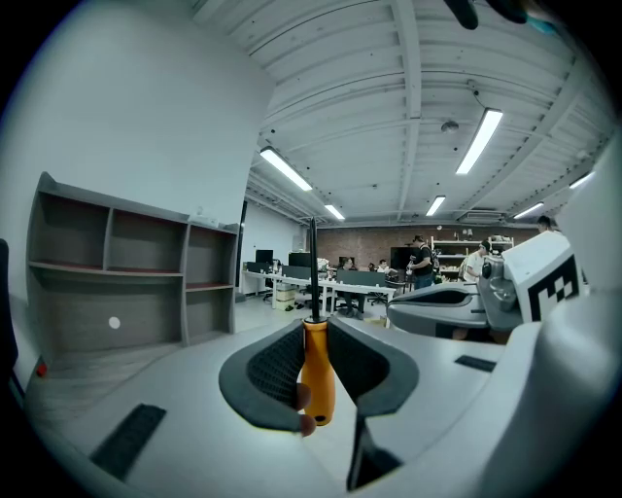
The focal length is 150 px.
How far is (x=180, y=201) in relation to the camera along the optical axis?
530 mm

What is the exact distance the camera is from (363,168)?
242.2 centimetres

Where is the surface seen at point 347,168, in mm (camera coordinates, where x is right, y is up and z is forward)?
(644, 1435, 2478)

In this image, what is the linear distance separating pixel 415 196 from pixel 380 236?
5.588 feet

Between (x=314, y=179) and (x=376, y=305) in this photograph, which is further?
(x=376, y=305)

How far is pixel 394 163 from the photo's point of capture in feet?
7.055

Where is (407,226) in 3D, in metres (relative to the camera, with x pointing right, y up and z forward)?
(3.078, 0.660, 4.235)

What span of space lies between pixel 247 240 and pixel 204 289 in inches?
138.01

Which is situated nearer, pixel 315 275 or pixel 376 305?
pixel 315 275

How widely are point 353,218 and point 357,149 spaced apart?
2.954m

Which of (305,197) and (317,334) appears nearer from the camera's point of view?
(317,334)

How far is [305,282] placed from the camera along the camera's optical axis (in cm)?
268.8

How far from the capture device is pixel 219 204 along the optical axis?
2.355 feet

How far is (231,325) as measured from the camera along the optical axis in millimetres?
671

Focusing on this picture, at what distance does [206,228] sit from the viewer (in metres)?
0.558

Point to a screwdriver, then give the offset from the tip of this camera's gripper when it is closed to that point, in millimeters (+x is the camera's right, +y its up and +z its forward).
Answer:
[316, 365], offset (-5, -38, -16)

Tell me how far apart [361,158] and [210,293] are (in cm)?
263.9

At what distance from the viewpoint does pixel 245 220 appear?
371.4 centimetres
